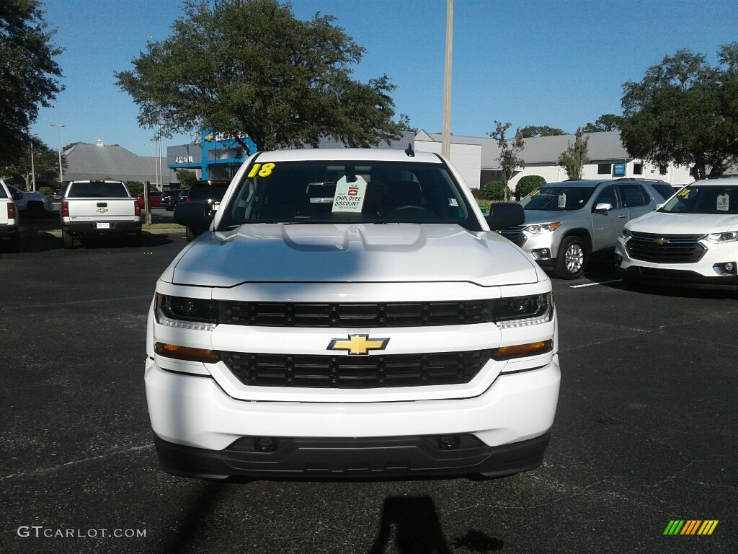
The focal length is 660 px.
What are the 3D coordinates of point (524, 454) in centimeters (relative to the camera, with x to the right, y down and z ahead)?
(67, 77, 284)

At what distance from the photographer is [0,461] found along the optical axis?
3732mm

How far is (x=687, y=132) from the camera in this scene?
3331 centimetres

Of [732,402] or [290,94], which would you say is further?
[290,94]

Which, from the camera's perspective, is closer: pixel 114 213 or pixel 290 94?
pixel 114 213

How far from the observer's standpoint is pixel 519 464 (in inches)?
112

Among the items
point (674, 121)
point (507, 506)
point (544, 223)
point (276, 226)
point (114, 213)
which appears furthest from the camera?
point (674, 121)

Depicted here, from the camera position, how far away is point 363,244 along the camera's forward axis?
10.5 ft

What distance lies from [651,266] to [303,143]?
60.0 ft

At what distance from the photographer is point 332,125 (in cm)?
2428

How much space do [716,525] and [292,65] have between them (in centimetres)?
2195

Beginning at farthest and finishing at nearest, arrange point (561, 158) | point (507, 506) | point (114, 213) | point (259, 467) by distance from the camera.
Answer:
1. point (561, 158)
2. point (114, 213)
3. point (507, 506)
4. point (259, 467)

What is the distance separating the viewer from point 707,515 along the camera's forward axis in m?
3.16

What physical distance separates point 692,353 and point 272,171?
4.44 m

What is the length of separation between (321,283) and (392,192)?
1.85 meters

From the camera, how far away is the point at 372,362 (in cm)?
267

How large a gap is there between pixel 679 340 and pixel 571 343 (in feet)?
3.90

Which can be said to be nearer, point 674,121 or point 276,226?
point 276,226

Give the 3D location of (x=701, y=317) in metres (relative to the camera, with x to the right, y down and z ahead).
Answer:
(4.12, 0.50, 8.12)

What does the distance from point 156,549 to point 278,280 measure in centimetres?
130

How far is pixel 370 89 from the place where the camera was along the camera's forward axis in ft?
82.3

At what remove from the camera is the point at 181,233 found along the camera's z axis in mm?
21984

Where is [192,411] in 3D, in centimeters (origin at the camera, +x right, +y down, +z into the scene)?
(-72, 55, 267)
